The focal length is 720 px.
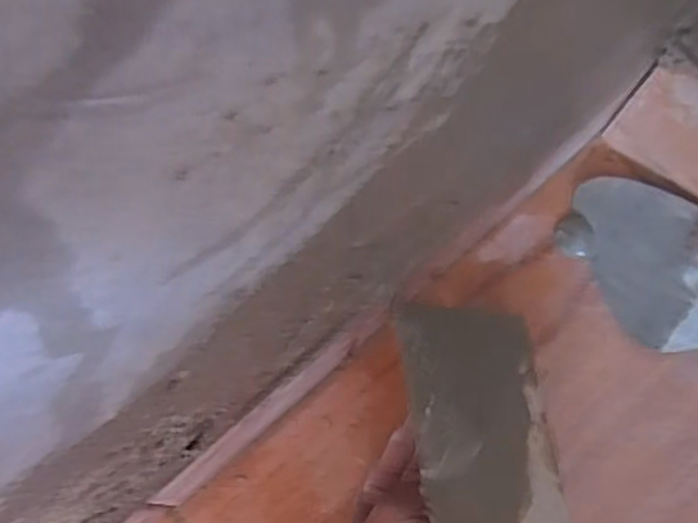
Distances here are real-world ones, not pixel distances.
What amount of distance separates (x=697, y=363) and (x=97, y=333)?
1.479ft

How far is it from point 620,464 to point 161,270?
0.408 meters

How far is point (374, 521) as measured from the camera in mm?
364

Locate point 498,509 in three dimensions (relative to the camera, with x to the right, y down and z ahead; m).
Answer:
(0.076, 0.128, 0.355)

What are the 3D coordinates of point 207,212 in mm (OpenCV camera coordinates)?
(-25, -8, 130)

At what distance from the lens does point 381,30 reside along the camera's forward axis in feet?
0.430

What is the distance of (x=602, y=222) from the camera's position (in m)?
0.500

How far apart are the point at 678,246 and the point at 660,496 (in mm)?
162

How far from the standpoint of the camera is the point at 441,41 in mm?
157

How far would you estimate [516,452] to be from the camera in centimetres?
38.0

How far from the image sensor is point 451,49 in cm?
16.6

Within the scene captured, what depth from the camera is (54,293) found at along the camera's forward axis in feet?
0.359

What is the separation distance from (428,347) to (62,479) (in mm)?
240

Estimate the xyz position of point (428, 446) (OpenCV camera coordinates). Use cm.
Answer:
(4.1, 9.6, 35.9)

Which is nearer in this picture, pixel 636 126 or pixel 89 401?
pixel 89 401

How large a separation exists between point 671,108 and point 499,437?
0.771 ft

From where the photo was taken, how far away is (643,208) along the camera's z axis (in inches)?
19.40

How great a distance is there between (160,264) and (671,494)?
430mm

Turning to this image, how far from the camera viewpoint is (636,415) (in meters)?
0.471
